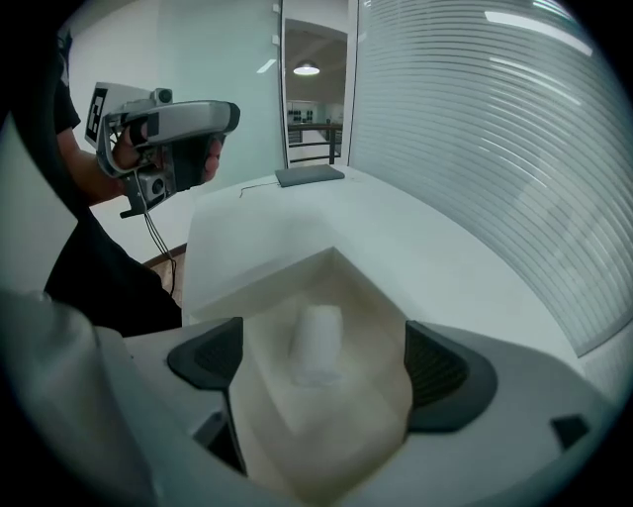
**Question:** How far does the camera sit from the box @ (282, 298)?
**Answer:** About 18.2 cm

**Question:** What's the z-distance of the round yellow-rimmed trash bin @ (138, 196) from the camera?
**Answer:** Not found

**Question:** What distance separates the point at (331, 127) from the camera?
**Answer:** About 171.2 cm

